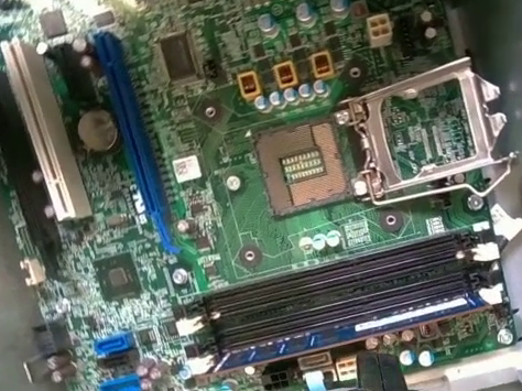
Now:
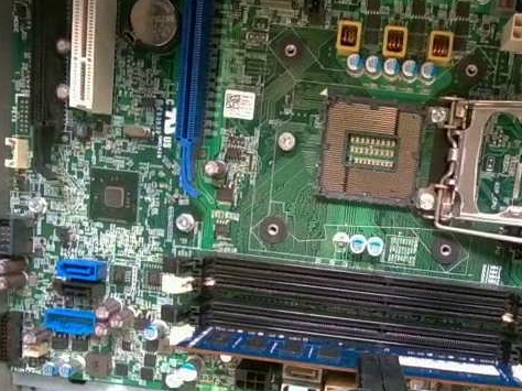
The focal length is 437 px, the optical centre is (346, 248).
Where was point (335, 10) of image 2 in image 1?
[232, 68]
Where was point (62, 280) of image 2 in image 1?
[102, 357]
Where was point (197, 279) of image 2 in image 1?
[204, 316]
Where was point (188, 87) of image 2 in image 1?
[142, 171]
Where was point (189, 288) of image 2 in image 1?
[200, 325]
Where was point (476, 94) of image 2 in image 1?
[366, 89]
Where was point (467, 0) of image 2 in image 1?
[330, 20]
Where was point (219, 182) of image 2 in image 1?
[194, 234]
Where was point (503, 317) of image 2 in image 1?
[457, 256]
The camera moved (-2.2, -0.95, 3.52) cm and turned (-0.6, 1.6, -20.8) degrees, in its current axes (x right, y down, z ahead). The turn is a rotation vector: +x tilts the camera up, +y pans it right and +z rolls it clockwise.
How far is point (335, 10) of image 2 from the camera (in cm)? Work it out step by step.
In image 1: (232, 68)
Lens distortion: small
With the camera's turn undone = (232, 68) rotated by (0.6, -1.6, 20.8) degrees = (292, 30)
Shift in x = 292 − 335 = -43 px
Pixels from centre = 292 − 346 = -54 px
Depth = (focal length × move right − pixels from centre × move ahead) ÷ shift = (437 × (-2.2) − (-54) × 3.52) ÷ (-43) = (-961.4 − (-190.08)) ÷ (-43) = -771.32 ÷ (-43) = 17.9 cm
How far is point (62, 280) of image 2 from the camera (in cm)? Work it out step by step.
In image 1: (102, 357)
Lens distortion: small
With the camera's turn undone = (102, 357) rotated by (0.6, -1.6, 20.8) degrees = (64, 257)
Shift in y = 257 − 280 = -23 px
Pixels from centre = 257 − 248 = 9 px
Depth = (focal length × move down − pixels from centre × move ahead) ÷ shift = (437 × (-0.95) − 9 × 3.52) ÷ (-23) = (-415.15 − 31.68) ÷ (-23) = -446.83 ÷ (-23) = 19.4 cm
